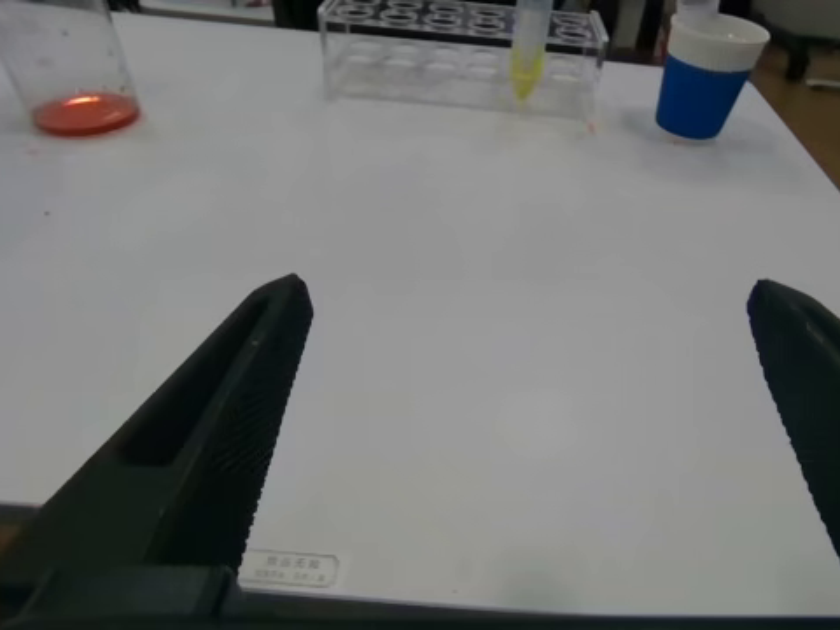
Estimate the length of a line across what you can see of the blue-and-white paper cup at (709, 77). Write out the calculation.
Actual size: about 6.4 cm
Edge pixels: (665, 70), (744, 83)
Size in pixels = sqrt((744 - 665)^2 + (83 - 70)^2) = 80 px
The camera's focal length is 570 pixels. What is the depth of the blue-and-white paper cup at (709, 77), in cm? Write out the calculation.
Distance = focal length * actual size / size in pixels = 570 * 6.4 / 80 = 45.6 cm
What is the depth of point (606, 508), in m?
0.238
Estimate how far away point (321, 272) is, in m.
0.334
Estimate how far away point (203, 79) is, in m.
0.512
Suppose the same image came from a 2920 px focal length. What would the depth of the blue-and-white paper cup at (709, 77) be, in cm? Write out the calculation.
Distance = focal length * actual size / size in pixels = 2920 * 6.4 / 80 = 233.6 cm
